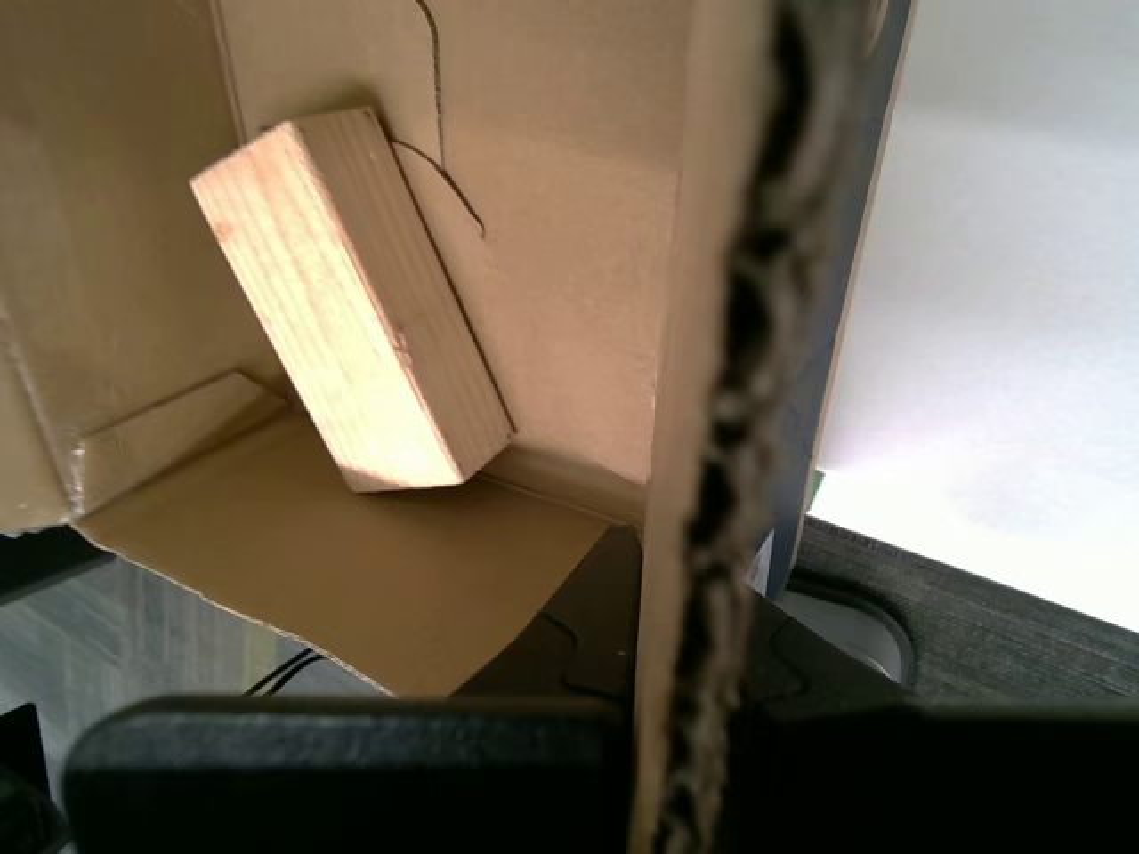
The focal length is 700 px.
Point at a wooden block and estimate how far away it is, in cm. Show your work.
Position in the image: (310, 212)
Edge pixels: (273, 128), (439, 485)
Span in pixels = sqrt((439 - 273)**2 + (485 - 128)**2) = 394 px
True span ~ 12.2 cm
Distance = focal length * true span / span in pixels = 700 * 12.2 / 394 = 21.7 cm
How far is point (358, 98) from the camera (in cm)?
23.8
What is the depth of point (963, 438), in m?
0.196
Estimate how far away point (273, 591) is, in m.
0.224
